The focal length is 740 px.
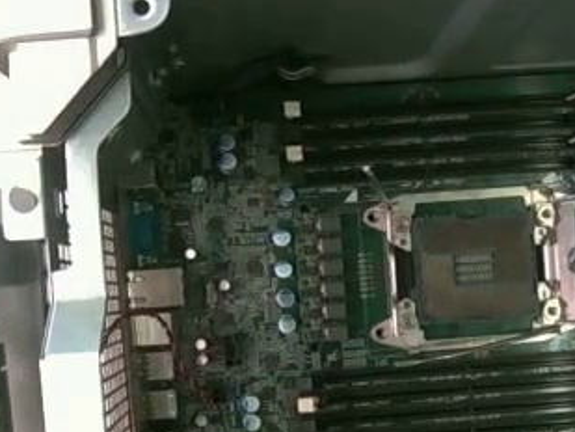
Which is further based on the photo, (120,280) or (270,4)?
(120,280)

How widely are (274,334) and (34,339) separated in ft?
0.398

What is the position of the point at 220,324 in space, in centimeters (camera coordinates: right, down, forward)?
(-3.2, 5.3, 34.9)

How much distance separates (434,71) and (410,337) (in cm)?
12.7

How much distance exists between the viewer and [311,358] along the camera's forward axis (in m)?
0.349

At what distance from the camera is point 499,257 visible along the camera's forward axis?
13.94 inches

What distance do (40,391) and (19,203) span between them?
173mm

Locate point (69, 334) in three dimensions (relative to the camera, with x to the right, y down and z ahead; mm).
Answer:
(-62, 34, 205)

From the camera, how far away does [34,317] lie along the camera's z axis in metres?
0.362

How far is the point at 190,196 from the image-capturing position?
0.355 meters

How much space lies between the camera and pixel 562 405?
1.137 feet

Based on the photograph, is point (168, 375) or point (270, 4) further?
point (168, 375)

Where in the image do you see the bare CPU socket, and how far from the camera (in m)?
(475,265), 0.353 m

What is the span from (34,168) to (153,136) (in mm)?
79

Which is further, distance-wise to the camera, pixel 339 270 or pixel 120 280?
pixel 339 270

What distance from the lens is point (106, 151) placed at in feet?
0.759

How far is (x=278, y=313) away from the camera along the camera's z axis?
1.148 ft

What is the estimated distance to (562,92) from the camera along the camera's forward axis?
36.2 cm
